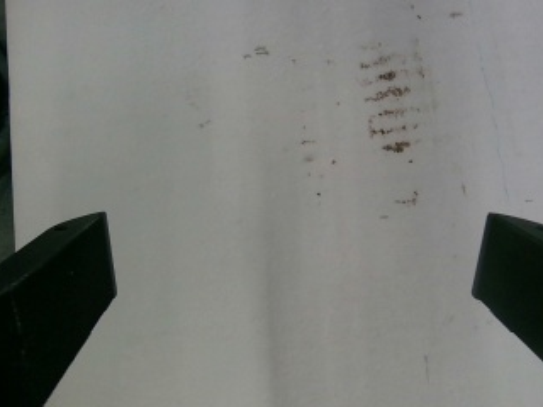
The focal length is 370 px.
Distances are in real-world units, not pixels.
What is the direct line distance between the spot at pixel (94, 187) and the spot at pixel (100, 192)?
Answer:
Around 0.005 m.
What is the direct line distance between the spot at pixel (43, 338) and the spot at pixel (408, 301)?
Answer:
Around 0.199 m.
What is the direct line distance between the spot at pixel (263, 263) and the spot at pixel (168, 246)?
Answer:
Around 0.058 m.
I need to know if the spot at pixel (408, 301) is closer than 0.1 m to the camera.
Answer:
No.
